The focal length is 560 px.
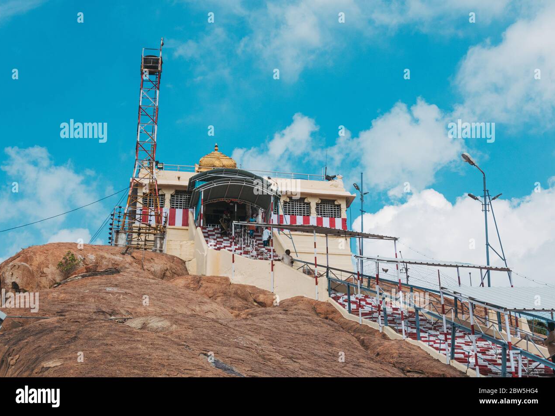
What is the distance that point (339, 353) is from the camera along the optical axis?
15924 mm

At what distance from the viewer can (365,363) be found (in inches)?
608

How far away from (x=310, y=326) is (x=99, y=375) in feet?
33.4

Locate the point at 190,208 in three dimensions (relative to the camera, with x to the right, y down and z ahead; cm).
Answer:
(-551, 4, 3559)

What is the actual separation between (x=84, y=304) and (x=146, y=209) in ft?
65.9

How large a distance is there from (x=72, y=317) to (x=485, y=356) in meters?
12.5

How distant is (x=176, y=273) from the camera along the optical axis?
28.5 metres

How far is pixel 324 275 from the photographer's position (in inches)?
1034

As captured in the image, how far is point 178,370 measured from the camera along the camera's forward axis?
1043cm

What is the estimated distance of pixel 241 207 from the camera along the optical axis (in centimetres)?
3584

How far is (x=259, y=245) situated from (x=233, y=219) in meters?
2.73

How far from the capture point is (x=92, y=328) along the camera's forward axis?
13.0m

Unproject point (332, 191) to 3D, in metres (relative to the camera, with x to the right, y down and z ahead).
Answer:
(4.02, -1.20, 41.04)

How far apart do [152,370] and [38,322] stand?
17.2ft

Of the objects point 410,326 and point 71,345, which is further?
point 410,326

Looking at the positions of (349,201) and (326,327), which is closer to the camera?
(326,327)

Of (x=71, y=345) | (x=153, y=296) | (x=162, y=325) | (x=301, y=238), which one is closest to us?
(x=71, y=345)

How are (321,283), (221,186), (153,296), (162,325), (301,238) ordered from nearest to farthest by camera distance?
(162,325)
(153,296)
(321,283)
(221,186)
(301,238)

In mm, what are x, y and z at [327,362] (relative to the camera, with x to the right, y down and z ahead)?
(1338, 4100, 14822)

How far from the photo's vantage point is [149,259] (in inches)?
1110

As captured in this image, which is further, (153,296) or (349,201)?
(349,201)

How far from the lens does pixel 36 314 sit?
1494 centimetres
